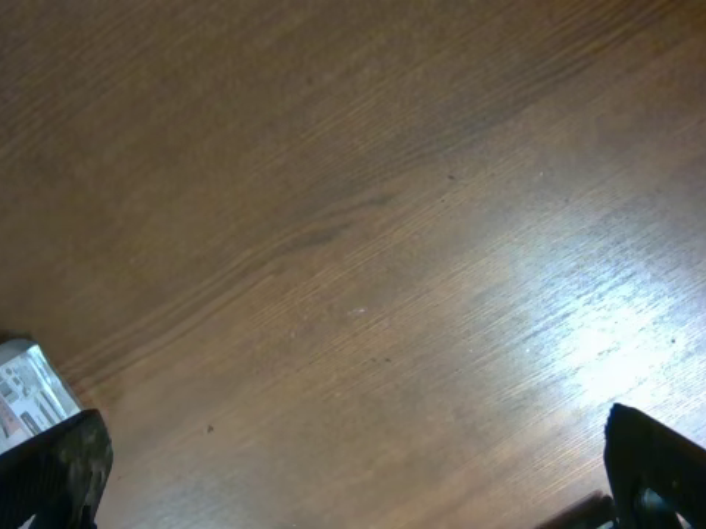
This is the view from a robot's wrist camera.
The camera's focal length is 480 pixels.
Q: Could you estimate how far pixel column 447, row 149 is from the camera? Answer in millimeters. A rough figure will do.
A: Close to 343 millimeters.
Q: What's the camera's distance to pixel column 293, row 196? Answer in millimeters. A rough figure will do.
A: Roughly 343 millimeters.
Q: With pixel column 44, row 459 as zero, what's the depth of pixel column 546, row 368? Answer in millimeters. A rough figure will do.
A: by 311 millimeters
Q: How much distance separates the camera from pixel column 352, row 265? Answer in millimeters. A rough figure will do.
A: 357 millimeters from the camera.
Q: From the camera's point of view, is pixel column 187, row 297 more than 500 millimeters away? Yes or no?
A: No
Q: Pixel column 546, row 368 to pixel column 293, row 196, how far? Answer in millimeters. A rough figure will do.
A: Close to 240 millimeters.
